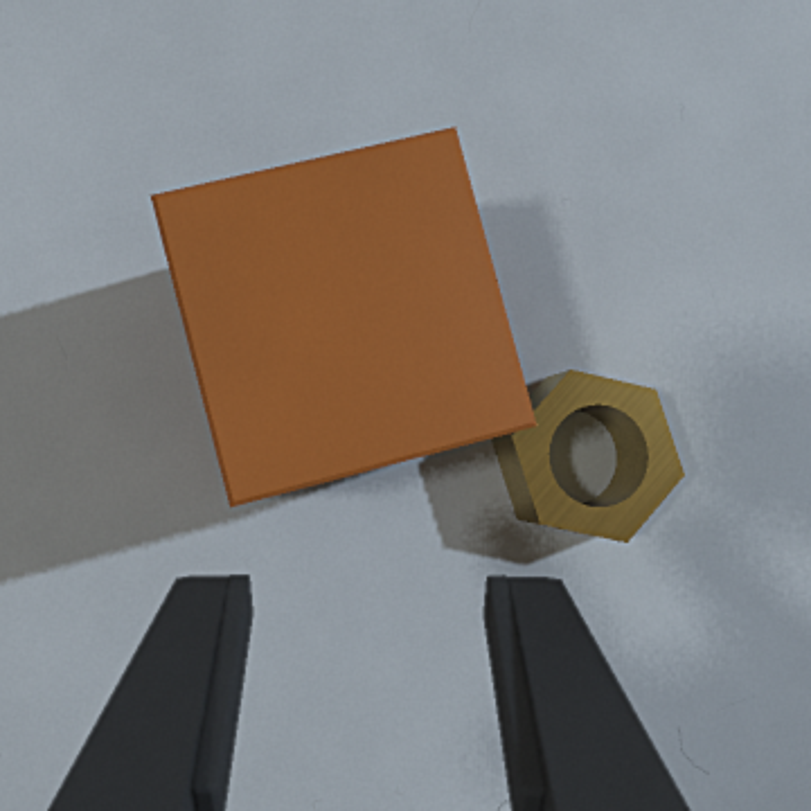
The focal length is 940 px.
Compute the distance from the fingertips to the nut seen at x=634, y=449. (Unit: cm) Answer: approx 11.0 cm
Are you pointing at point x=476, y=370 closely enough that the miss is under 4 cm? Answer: yep
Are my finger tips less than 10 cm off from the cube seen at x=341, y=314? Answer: yep
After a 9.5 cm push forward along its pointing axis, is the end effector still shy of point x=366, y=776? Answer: nope
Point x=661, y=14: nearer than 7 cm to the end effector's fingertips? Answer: nope
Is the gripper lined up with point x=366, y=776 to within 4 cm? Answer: nope
